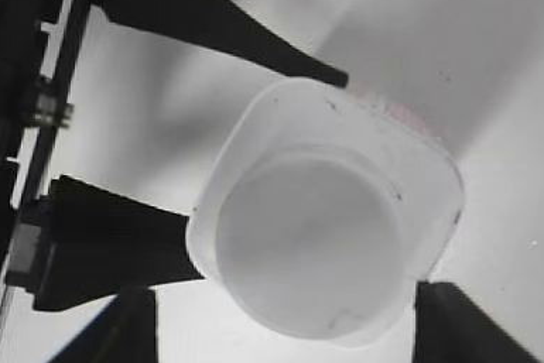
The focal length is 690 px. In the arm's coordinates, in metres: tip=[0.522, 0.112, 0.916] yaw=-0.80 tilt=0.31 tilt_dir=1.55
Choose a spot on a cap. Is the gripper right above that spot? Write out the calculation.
Cap: pixel (311, 237)
Spot straight below the gripper: (305, 298)
Offset right in the image: about 0.001 m
Offset up in the image: about 0.013 m
Image right, in the arm's axes = (cos(yaw), sin(yaw)) = (cos(-0.80), sin(-0.80)) = (0.697, -0.717)
Image up, in the arm's axes = (-sin(yaw), cos(yaw)) = (0.717, 0.697)
Move = offset right * image right + offset up * image up = 0.001 * (0.697, -0.717) + 0.013 * (0.717, 0.697) = (0.010, 0.008) m
Goal = tip + move = (0.522, 0.112) + (0.010, 0.008) = (0.532, 0.120) m
Length of the move = sqrt(0.010^2 + 0.008^2) = 0.013 m
Lined up (within 0.02 m)? 0.013 < 0.02, so yes
